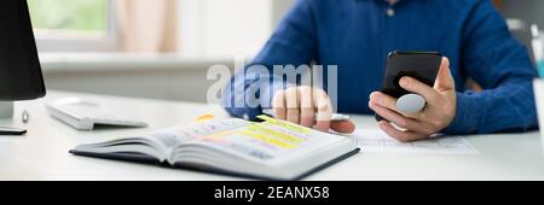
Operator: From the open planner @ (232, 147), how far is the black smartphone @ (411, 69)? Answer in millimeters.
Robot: 280
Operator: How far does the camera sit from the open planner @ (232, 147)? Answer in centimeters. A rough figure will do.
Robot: 99
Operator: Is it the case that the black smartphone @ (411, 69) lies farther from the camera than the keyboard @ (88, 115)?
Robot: No
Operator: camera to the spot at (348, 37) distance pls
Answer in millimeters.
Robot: 1821
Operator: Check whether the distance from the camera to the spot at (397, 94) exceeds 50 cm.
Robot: Yes
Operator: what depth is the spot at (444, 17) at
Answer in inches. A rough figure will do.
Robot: 69
